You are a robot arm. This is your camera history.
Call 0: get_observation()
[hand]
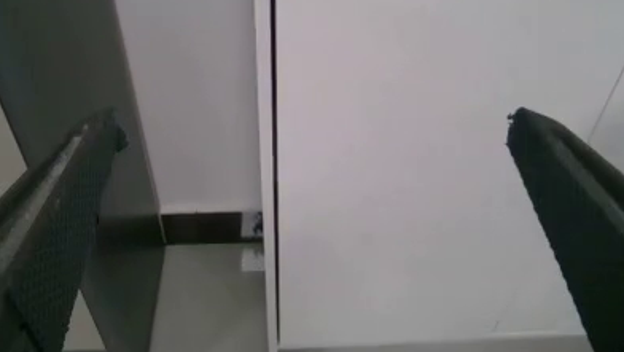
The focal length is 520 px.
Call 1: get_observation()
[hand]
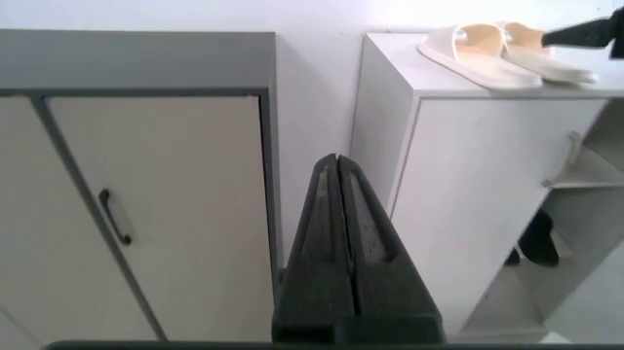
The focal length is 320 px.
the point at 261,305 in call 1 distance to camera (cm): 53
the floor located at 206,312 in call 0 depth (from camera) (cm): 65
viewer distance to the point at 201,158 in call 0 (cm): 64
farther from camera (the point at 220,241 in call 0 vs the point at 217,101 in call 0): point at 220,241 in call 0
